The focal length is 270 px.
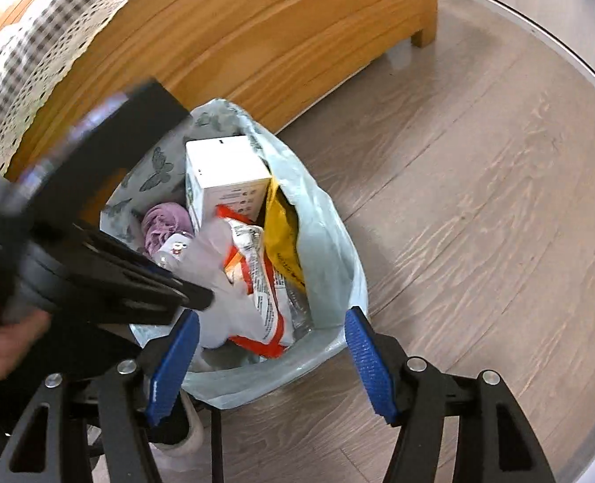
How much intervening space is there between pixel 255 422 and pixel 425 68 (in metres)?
0.845

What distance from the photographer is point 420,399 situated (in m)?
0.065

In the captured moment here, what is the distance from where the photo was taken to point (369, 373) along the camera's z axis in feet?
0.306

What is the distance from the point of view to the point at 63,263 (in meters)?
0.078

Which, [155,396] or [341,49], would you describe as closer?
[155,396]

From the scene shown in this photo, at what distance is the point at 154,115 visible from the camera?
0.106 metres

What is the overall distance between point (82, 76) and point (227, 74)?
0.194 metres

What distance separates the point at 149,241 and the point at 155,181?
0.080 metres

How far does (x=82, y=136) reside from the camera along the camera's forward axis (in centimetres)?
8.4

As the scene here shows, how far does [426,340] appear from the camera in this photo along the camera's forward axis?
38.3 cm

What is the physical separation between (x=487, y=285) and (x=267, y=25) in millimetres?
513

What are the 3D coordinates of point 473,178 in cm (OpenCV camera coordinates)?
(32.8, -11.5, 41.8)

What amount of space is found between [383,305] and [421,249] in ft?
0.366

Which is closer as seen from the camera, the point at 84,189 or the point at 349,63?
the point at 84,189

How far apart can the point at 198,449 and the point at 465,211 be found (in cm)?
60.6

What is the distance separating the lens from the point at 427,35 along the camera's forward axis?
0.491 meters

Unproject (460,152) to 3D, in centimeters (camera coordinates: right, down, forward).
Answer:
(31.5, -16.9, 43.7)

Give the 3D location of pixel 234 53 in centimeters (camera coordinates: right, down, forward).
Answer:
(-7.8, -24.9, 29.1)

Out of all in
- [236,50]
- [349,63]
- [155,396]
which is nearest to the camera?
[155,396]

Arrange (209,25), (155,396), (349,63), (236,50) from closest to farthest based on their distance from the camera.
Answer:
(155,396) → (209,25) → (236,50) → (349,63)

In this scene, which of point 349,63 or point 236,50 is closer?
point 236,50

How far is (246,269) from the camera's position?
272mm

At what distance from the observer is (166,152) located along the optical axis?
0.294 m
